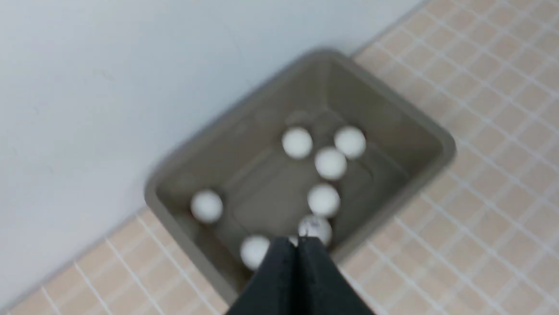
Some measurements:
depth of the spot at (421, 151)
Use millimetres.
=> 525
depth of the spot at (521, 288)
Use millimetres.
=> 485
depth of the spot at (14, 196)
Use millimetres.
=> 419
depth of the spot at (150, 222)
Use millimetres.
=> 573
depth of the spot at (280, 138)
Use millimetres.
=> 603
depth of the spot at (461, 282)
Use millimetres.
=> 495
